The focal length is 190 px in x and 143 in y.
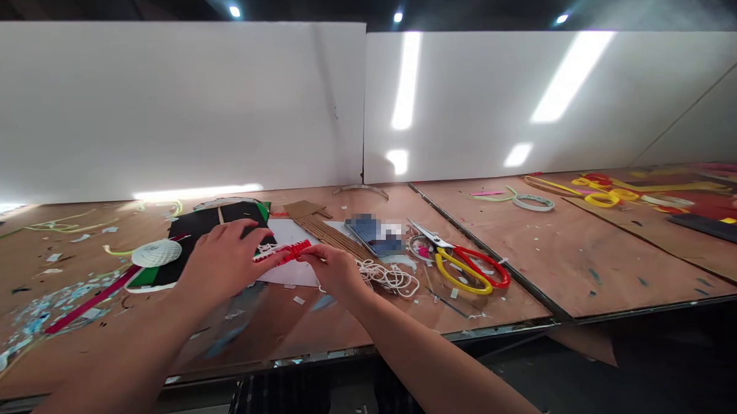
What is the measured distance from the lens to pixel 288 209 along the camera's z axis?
1.781 feet

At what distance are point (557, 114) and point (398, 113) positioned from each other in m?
0.553

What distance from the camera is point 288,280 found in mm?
331

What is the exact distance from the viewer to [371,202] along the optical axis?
1.949 ft

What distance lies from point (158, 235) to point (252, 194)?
0.283m

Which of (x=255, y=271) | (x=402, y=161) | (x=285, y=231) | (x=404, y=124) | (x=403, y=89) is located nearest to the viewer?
(x=255, y=271)

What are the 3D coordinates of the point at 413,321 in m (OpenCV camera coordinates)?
(0.050, 0.172, 0.229)

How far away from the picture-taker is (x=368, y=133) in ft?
1.940

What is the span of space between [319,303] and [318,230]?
210 millimetres

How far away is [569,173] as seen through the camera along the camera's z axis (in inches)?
36.21

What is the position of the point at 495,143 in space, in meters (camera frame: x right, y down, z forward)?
(0.430, -0.290, 0.721)

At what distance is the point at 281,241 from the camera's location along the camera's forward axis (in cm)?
41.5

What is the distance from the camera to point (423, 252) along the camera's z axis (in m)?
0.411

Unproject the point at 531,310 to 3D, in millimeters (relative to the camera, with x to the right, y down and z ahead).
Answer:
(237, 201, 317)

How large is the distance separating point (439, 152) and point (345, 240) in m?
0.526

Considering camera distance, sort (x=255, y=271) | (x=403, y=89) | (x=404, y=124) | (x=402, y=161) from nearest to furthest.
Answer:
(x=255, y=271) → (x=403, y=89) → (x=404, y=124) → (x=402, y=161)

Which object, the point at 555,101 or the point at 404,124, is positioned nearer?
the point at 404,124

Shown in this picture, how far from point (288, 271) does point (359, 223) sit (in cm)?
22.8

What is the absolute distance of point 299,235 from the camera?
44.0cm

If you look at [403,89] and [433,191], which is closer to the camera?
[403,89]

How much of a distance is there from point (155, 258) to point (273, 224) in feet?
0.765

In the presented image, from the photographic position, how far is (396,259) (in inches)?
15.35
